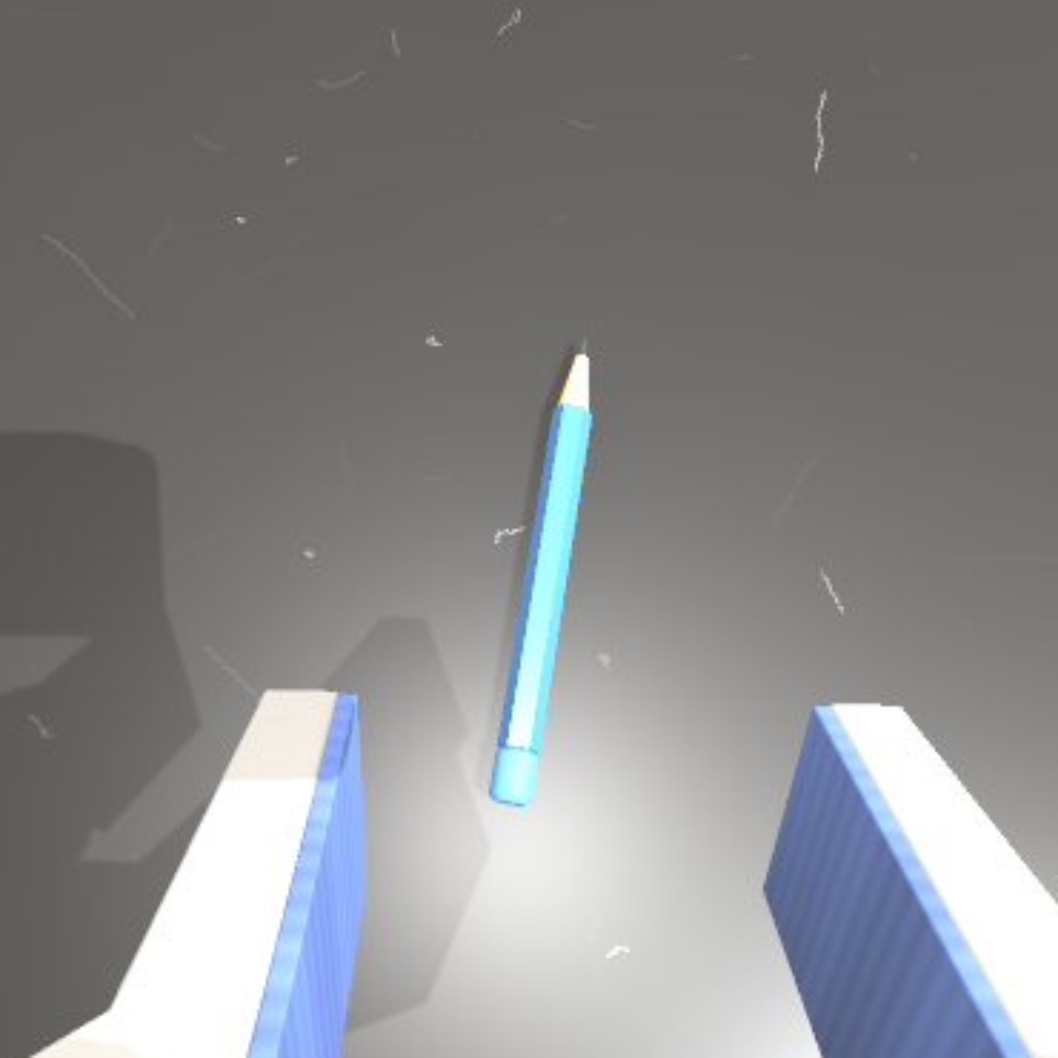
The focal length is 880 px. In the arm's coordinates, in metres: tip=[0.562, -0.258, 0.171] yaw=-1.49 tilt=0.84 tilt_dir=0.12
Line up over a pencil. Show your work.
Pencil: at (541, 593)
Where the gripper would land if lowered straight down: (541, 851)
Gap right in the picture ~ -0.001 m
Gap up in the picture ~ 0.047 m
Picture right, in the arm's axes = (cos(yaw), sin(yaw)) = (cos(-1.49), sin(-1.49)) = (0.081, -0.997)
Picture up, in the arm's axes = (-sin(yaw), cos(yaw)) = (0.997, 0.081)
Move = gap right * picture right + gap up * picture up = -0.001 * (0.081, -0.997) + 0.047 * (0.997, 0.081) = (0.047, 0.005) m
Goal = tip + move = (0.562, -0.258) + (0.047, 0.005) = (0.609, -0.253) m
Length of the move = sqrt(0.047**2 + 0.005**2) = 0.047 m
Lined up already (within 0.02 m)? 0.047 >= 0.02, so no
